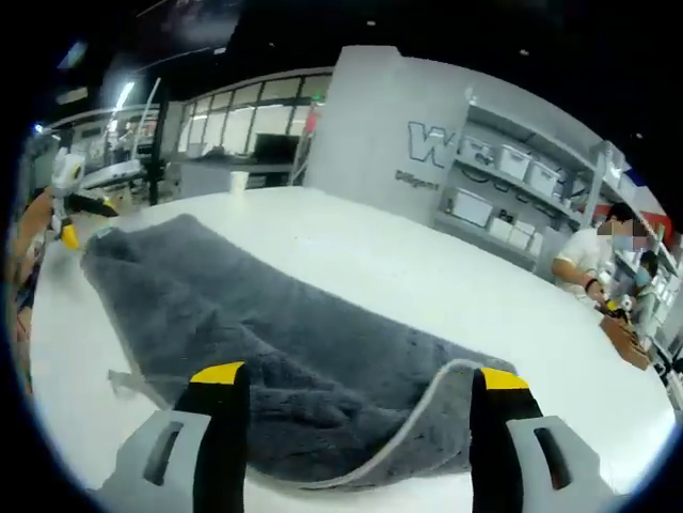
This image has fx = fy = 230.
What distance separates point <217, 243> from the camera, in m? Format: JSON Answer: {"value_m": 0.37}
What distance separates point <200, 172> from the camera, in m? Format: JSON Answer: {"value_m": 1.95}
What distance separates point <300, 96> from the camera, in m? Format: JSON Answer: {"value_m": 2.97}
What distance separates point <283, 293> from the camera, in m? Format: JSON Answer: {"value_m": 0.29}
